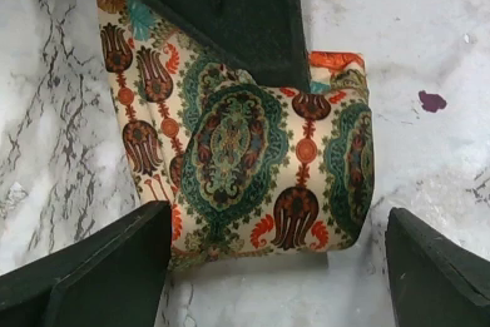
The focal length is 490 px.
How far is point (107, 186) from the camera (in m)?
0.158
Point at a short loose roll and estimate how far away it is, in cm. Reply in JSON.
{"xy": [266, 167], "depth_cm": 13.2}
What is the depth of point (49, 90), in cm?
16.9
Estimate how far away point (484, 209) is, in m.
0.156
